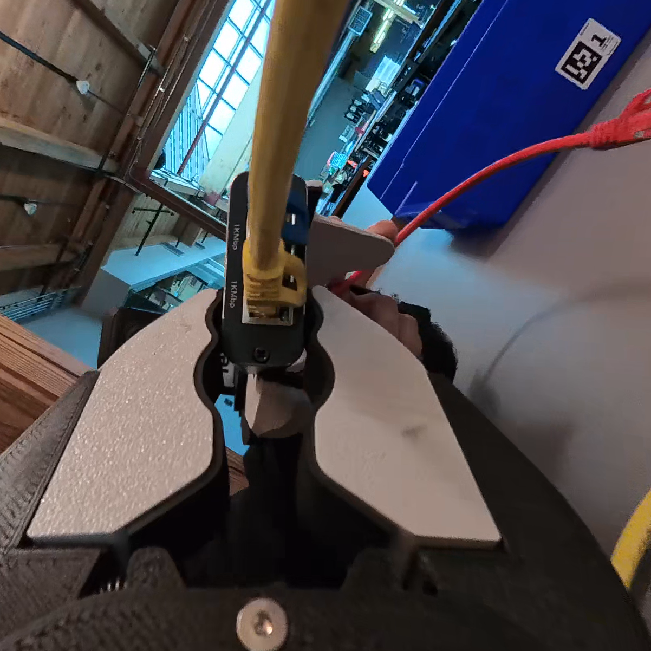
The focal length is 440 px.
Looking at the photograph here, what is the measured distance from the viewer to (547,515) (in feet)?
0.238

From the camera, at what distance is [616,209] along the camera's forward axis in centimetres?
27.2

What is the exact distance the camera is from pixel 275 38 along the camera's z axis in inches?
2.14

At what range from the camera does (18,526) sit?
0.058 metres

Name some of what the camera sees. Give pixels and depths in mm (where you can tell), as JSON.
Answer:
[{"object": "switch", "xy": [233, 207], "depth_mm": 113}, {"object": "blue plug", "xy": [297, 219]}, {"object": "blue bin", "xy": [559, 27], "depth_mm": 352}, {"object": "yellow cord", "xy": [305, 27]}]

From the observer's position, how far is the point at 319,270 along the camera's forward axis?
206mm

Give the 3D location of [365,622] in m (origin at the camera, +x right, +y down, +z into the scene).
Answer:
(0.004, 0.034, 0.052)

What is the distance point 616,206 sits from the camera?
0.898ft

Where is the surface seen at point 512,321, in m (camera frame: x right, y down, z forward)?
(0.113, -0.003, 0.298)

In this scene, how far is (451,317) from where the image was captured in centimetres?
38.3

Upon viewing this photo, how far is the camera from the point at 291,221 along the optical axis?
116 millimetres

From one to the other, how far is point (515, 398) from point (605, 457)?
2.59 inches
